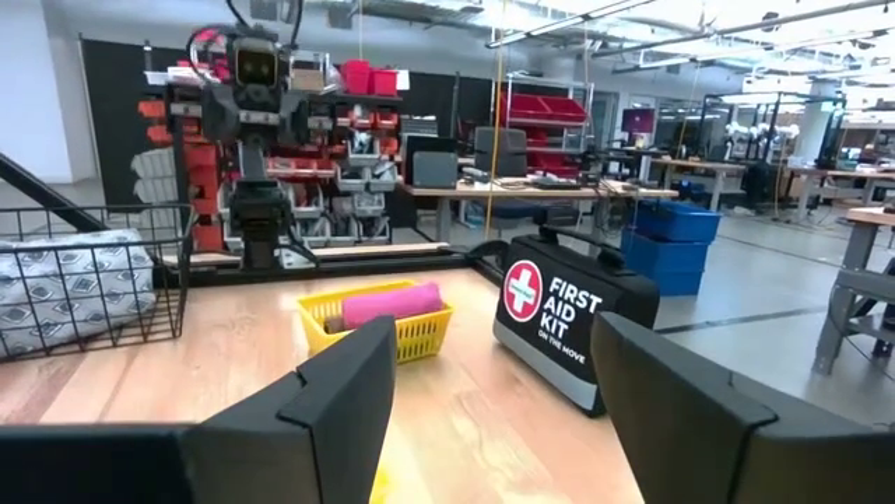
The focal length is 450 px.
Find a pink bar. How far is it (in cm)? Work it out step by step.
Pixel: (393, 300)
Edge pixels: (343, 314), (438, 295)
Size in pixels = √((438 - 343)² + (314 - 295)²) = 97 px
Actual size ≈ 10.5 cm
Depth = focal length · actual size / size in pixels = 450 · 10.5 / 97 = 48.7 cm
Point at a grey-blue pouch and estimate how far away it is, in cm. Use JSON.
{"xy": [70, 300], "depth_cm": 48.2}
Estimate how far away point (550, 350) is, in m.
0.45
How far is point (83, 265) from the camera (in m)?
0.49
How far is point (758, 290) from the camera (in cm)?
305.4
